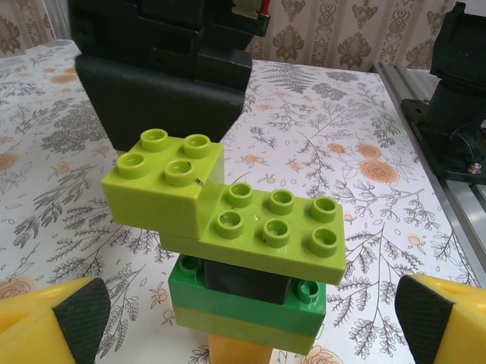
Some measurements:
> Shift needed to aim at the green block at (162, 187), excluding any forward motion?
Jog 1.0 in left and 1.3 in up.
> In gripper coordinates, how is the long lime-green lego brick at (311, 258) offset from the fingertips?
Travel 0.7 in right, 0.4 in up and 0.1 in forward.
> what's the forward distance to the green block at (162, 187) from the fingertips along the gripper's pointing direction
About 0.3 in, forward only.
